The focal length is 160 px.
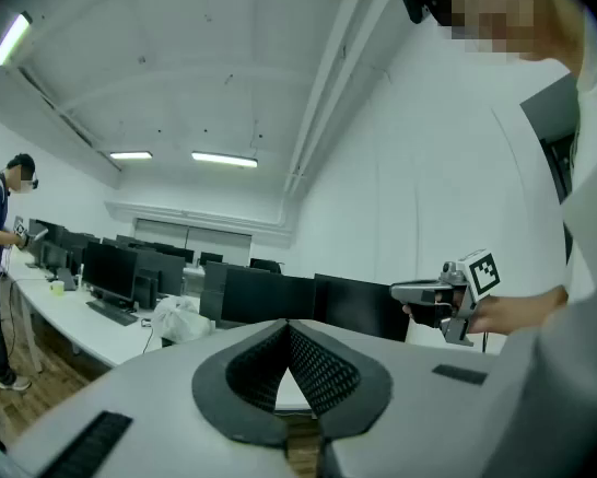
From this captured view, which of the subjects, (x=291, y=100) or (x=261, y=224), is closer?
(x=291, y=100)

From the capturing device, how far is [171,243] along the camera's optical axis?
366.5 cm

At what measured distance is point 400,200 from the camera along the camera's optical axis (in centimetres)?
83.3

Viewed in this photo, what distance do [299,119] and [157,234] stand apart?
4422 millimetres

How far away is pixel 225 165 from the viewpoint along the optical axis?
3551mm

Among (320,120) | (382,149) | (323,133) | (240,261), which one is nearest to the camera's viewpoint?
(382,149)

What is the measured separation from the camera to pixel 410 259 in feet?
2.339

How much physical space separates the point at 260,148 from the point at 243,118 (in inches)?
29.09

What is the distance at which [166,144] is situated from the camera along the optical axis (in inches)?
106.56

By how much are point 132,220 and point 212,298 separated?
476.8cm

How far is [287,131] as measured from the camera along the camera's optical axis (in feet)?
8.423

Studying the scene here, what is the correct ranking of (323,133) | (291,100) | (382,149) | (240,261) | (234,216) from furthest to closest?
(240,261), (234,216), (323,133), (291,100), (382,149)

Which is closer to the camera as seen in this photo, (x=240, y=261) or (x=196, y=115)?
(x=196, y=115)

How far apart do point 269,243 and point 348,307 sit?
3.281 metres

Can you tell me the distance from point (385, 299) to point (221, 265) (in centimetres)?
112.6

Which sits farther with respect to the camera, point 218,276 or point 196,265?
point 196,265

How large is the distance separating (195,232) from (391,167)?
439.9 cm

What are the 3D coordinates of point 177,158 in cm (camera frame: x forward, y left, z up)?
(316.4, 288.9, 197.6)

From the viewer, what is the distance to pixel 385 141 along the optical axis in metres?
1.001

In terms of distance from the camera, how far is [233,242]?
13.087 ft

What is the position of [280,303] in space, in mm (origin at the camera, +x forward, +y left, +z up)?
(924, 103, -379)

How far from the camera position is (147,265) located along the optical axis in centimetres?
102.2

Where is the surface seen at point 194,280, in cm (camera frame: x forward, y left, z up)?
(330.8, 238.1, -96.3)
